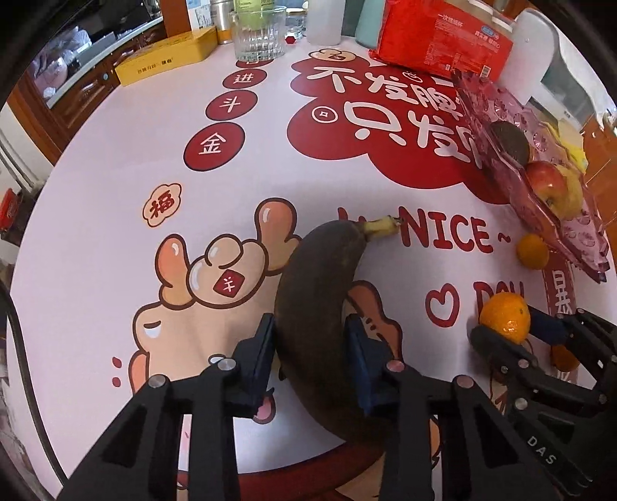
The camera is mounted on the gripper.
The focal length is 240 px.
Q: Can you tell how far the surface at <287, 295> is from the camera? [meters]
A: The surface at <287, 295> is at a depth of 0.111 m.
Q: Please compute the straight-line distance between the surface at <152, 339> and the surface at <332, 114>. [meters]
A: In the real scene, the surface at <152, 339> and the surface at <332, 114> are separated by 0.235 m, point to point.
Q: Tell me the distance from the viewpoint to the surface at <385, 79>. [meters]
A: The z-distance from the camera to the surface at <385, 79> is 0.235 m.
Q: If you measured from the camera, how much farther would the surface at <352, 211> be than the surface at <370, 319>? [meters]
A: Along the viewing axis, the surface at <352, 211> lies beyond the surface at <370, 319> by 0.024 m.
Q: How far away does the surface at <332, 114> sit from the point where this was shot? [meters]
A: The range from the camera to the surface at <332, 114> is 0.193 m.
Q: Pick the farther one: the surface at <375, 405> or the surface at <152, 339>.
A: Seen from the camera, of the surface at <375, 405> and the surface at <152, 339> the further one is the surface at <152, 339>.
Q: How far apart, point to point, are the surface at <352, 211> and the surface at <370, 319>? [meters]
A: Measured in 3D, the distance from the surface at <352, 211> to the surface at <370, 319> is 0.071 m.
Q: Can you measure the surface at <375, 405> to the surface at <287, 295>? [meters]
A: The estimated distance from the surface at <287, 295> to the surface at <375, 405> is 0.064 m.
